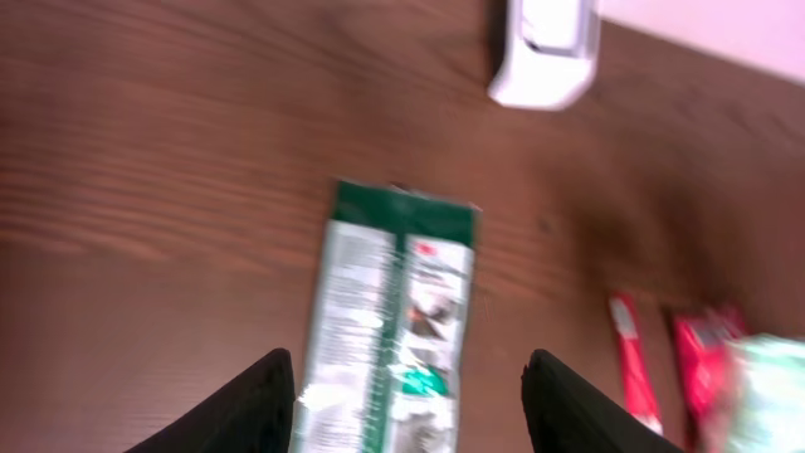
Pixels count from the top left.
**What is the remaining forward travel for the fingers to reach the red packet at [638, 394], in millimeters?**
227 mm.

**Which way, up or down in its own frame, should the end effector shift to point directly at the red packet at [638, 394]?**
Down.

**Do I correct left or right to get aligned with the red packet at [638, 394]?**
Right.

